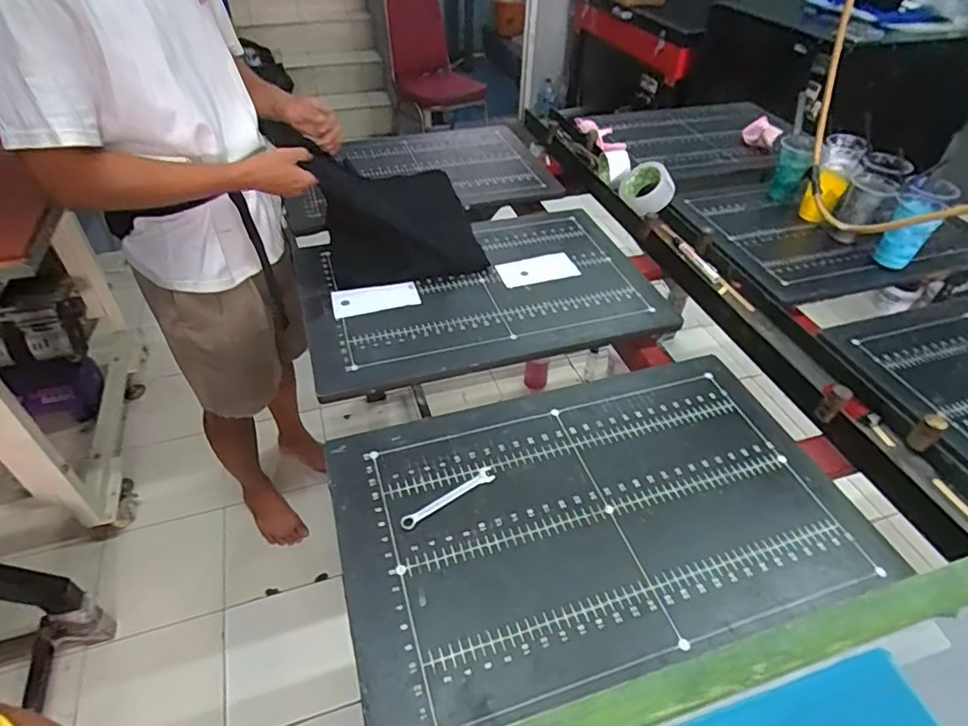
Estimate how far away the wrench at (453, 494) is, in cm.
66.3
